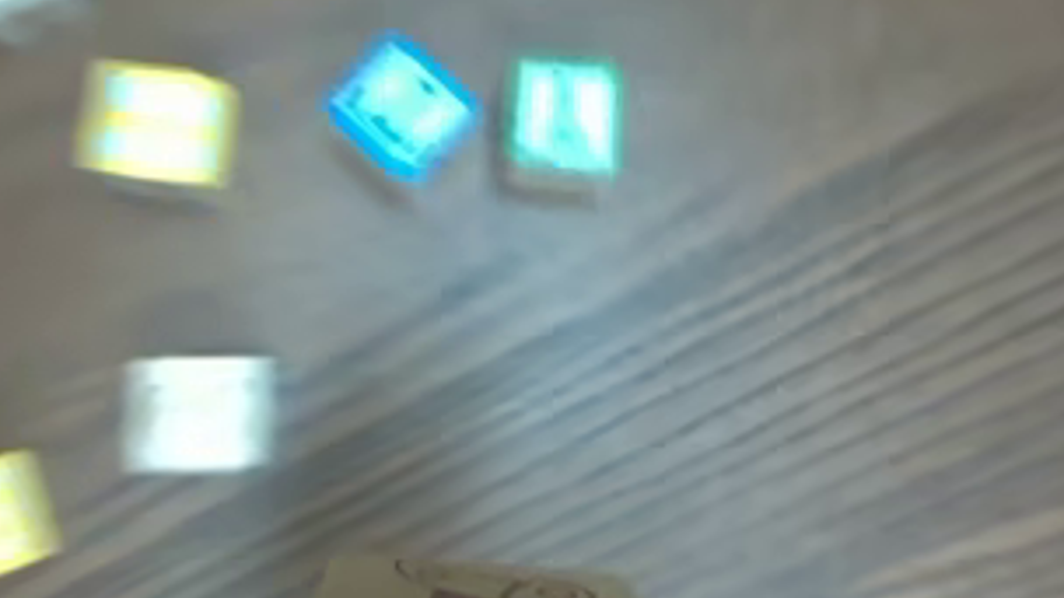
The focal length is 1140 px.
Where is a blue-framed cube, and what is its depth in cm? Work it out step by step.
Position in the image: (407, 113)
Edges: (354, 67), (448, 151)
Size in pixels = √((448 − 354)² + (151 − 67)²) = 126 px
Physical size ≈ 3.7 cm
Distance = focal length × physical size / size in pixels = 1140 × 3.7 / 126 = 33.5 cm
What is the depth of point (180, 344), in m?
0.340
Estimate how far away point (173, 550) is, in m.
0.333
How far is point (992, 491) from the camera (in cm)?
33.7
